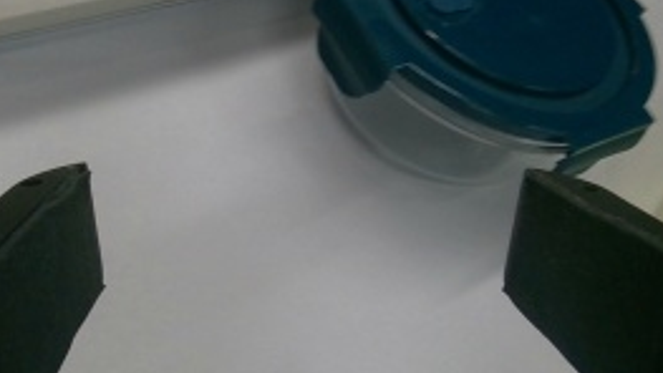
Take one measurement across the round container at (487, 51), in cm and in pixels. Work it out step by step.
Actual size ≈ 14.8 cm
Edge pixels: (318, 45), (651, 45)
Size in pixels = 651 - 318 = 333 px
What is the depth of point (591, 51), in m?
0.226
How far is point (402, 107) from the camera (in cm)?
22.0
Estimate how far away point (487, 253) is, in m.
0.252
